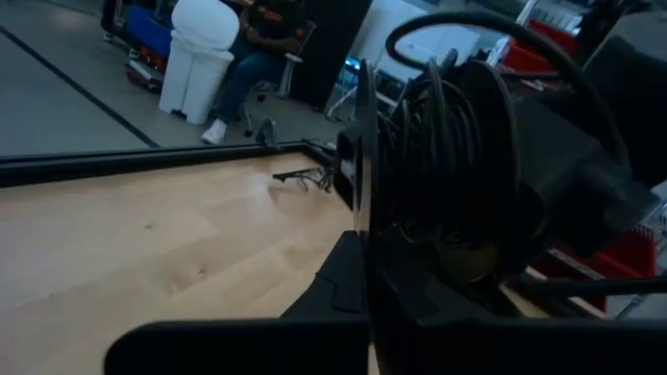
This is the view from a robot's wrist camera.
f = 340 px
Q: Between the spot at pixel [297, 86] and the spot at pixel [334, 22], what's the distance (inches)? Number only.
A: 32.2
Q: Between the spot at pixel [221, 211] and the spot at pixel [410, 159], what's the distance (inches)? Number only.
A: 12.7
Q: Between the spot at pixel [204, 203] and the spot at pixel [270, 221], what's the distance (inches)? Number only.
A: 3.2
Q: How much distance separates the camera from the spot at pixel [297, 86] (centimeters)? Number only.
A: 387.2
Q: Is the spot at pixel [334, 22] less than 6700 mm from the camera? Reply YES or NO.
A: YES
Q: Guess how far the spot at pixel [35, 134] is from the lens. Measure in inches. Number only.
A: 65.2
